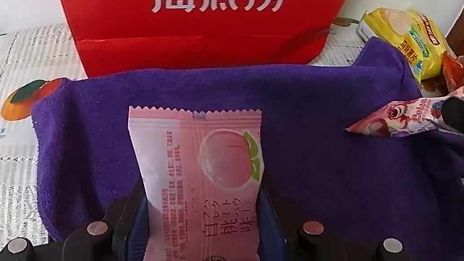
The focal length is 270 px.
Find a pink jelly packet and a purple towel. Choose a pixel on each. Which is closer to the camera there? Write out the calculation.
Pink jelly packet: at (199, 161), depth ~ 9.9 cm
Purple towel: at (371, 190), depth ~ 19.1 cm
Comparison: 9.9 < 19.1
Closer: pink jelly packet
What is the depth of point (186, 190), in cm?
9.5
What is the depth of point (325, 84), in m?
0.226
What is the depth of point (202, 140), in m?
0.103
